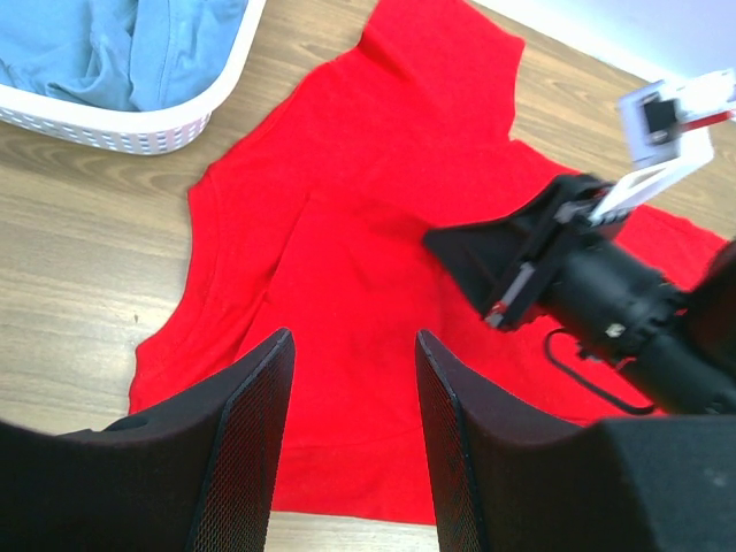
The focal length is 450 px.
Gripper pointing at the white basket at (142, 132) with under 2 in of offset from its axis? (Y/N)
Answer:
N
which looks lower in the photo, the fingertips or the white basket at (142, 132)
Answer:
In the photo, the fingertips appear lower than the white basket at (142, 132).
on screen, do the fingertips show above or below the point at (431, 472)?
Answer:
In the picture, the fingertips are above the point at (431, 472).
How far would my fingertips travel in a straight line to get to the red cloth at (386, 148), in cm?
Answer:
roughly 30.4 cm
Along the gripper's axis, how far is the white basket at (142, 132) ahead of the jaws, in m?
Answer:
That'd be 0.157 m.
